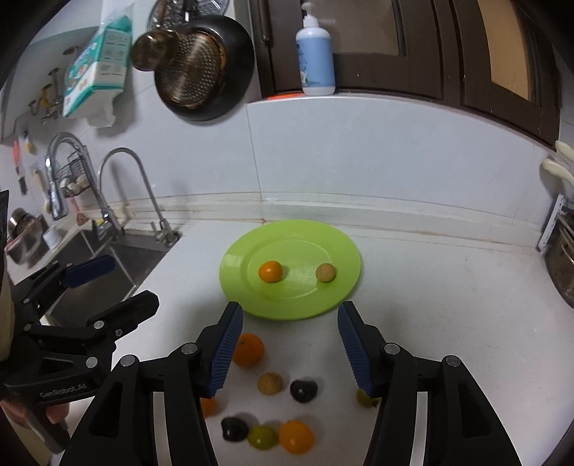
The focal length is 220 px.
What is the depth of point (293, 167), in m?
0.391
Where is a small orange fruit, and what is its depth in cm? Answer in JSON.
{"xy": [250, 348], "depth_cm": 21.7}
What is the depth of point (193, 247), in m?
0.425
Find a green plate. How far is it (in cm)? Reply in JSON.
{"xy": [300, 245], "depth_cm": 38.3}
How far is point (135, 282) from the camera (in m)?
0.370
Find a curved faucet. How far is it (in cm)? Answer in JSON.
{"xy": [166, 235], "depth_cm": 45.0}
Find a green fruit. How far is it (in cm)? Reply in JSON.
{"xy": [369, 403], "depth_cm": 16.3}
